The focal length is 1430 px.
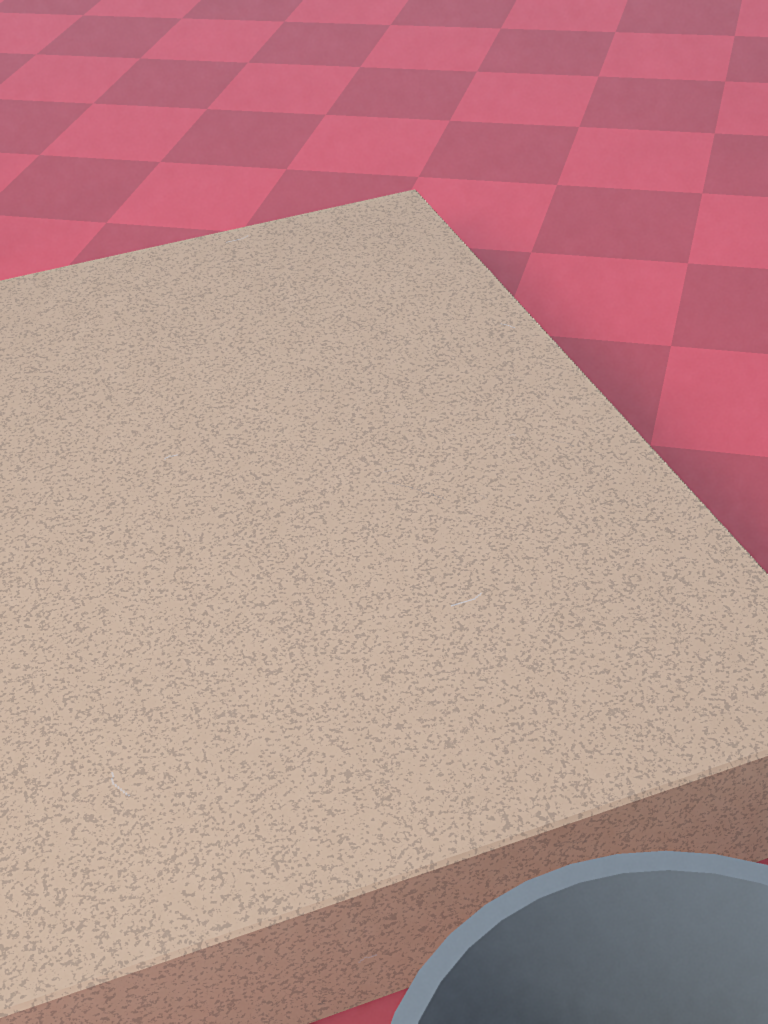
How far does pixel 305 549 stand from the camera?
1.020 feet

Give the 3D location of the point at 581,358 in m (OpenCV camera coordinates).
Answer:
(0.059, -0.046, 0.425)

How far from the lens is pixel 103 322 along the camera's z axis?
0.394 metres

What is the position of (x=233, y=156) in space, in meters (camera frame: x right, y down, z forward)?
(-0.058, -0.138, 0.554)

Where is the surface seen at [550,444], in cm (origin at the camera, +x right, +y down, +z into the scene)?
(3.9, -1.6, 33.6)

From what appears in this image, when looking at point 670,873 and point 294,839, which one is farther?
point 294,839

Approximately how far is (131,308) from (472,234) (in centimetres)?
14.2

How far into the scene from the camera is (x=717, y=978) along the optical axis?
18.6cm

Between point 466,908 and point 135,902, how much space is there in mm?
58

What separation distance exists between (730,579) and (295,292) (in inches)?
6.37

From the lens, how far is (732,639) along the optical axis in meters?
0.281

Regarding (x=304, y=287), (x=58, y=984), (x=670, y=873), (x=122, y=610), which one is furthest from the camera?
(x=304, y=287)

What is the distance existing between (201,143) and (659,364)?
23.5 cm

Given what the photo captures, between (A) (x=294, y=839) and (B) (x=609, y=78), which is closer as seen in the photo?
(A) (x=294, y=839)

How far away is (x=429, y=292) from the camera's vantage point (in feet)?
1.299

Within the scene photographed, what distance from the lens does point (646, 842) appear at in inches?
10.24

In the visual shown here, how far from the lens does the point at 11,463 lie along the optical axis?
1.127ft

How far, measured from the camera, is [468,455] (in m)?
0.334

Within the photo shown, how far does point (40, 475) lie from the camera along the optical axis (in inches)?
13.34

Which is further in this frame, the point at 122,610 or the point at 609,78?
the point at 609,78

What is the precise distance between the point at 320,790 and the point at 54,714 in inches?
2.24

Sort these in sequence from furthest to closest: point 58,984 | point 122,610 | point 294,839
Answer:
1. point 122,610
2. point 294,839
3. point 58,984

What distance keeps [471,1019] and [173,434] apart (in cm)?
20.1
